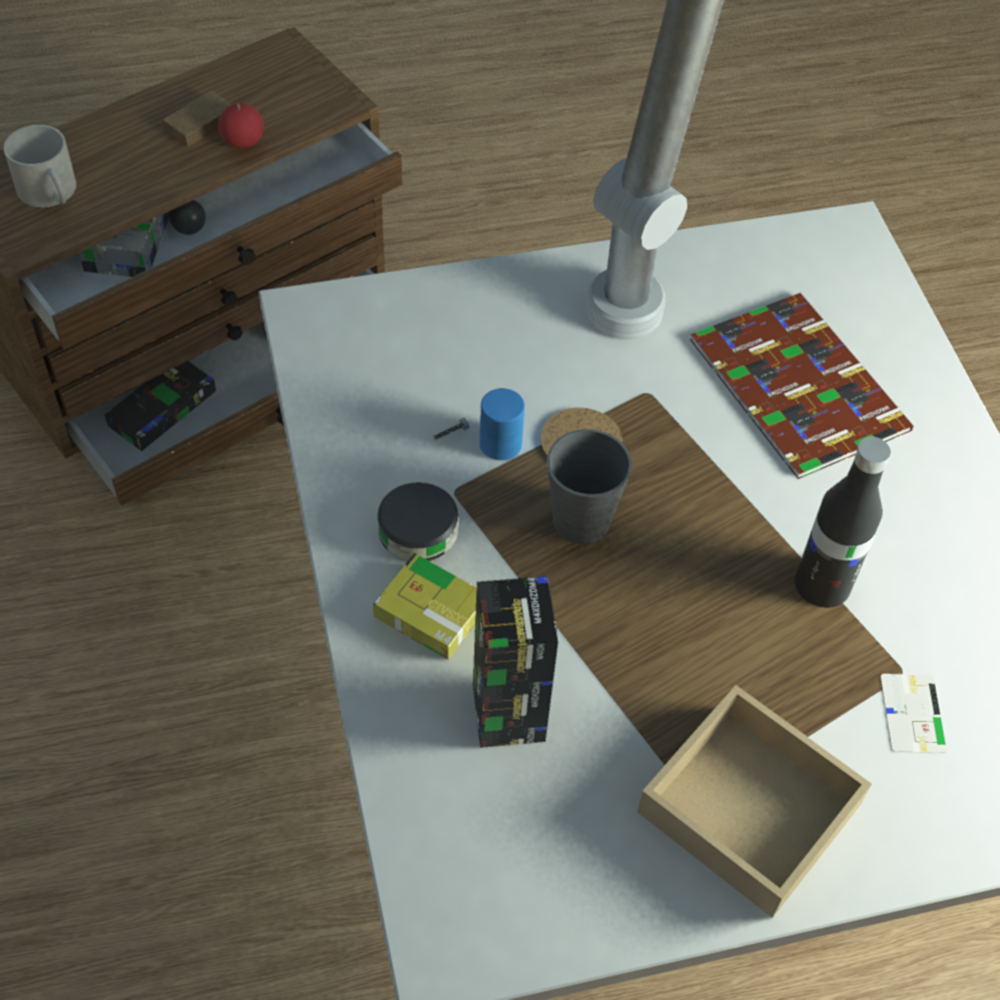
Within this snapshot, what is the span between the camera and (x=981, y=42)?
3.29 meters

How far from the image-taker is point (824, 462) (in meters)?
1.67

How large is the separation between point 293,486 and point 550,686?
123.4cm

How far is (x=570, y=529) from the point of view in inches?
62.20

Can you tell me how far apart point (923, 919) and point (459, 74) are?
6.373 feet

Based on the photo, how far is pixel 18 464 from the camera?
99.75 inches

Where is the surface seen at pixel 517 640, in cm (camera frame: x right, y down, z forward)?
(1.5, 12.2, 130.7)

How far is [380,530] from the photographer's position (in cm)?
157.3

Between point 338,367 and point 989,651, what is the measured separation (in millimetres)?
779

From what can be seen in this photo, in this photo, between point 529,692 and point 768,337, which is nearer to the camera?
point 529,692

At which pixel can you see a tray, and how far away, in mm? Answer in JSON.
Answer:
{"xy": [753, 799], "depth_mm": 1433}

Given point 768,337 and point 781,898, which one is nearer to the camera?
point 781,898

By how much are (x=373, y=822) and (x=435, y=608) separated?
22.8cm

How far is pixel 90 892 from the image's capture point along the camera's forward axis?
2105 mm

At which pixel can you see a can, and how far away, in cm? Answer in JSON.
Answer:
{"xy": [418, 521], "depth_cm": 157.0}

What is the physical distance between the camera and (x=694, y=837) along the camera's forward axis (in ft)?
4.51

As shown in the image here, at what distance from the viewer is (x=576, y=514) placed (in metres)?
1.55

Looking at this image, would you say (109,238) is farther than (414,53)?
No

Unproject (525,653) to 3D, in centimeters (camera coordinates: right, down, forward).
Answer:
(2.2, 13.5, 131.8)
